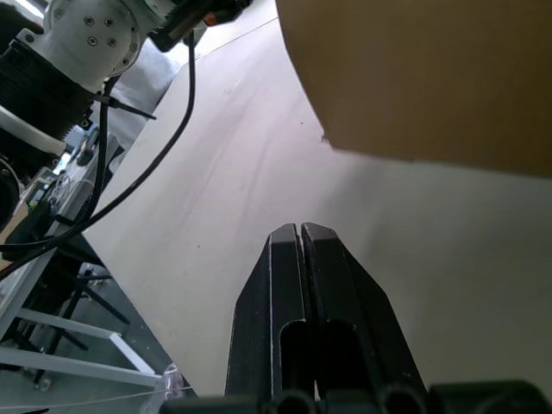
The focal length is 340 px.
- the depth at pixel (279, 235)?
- Its depth is about 0.084 m.
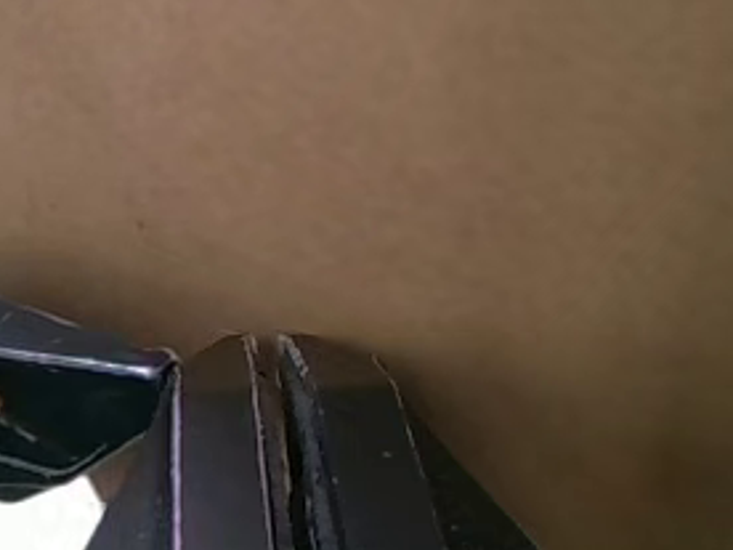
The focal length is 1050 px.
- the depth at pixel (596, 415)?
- Its depth is about 0.087 m.
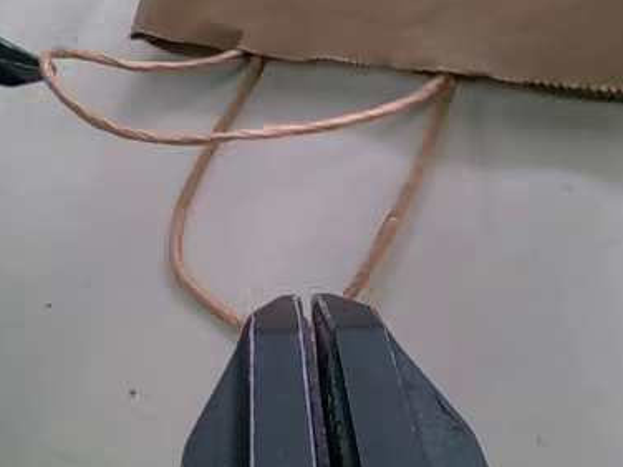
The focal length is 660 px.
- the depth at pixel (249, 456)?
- Its depth is about 0.064 m.
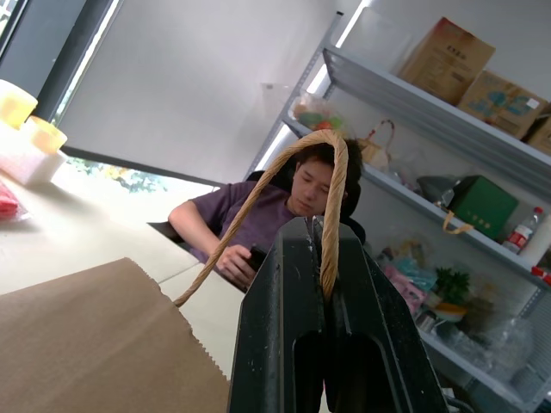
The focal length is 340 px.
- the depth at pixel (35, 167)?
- Its depth is about 0.521 m.
